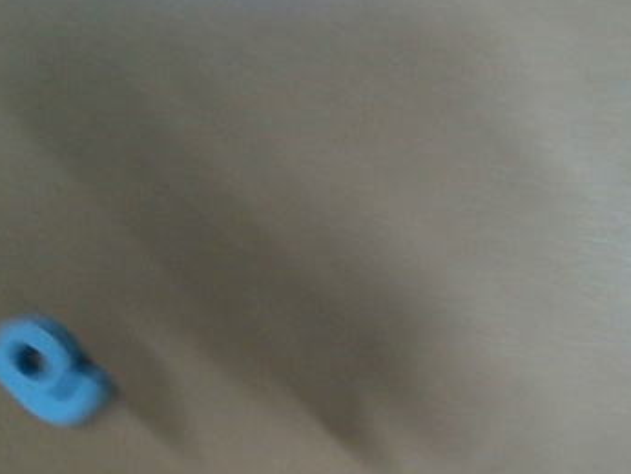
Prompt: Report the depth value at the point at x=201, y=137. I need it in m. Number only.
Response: 0.193

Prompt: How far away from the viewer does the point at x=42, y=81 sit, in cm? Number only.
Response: 19.9

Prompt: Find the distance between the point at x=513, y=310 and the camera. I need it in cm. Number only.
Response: 18.4

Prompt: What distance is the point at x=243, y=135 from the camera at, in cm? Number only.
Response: 19.1

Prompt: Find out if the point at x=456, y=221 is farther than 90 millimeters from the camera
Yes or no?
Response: yes

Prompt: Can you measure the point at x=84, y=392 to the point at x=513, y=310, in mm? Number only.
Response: 123

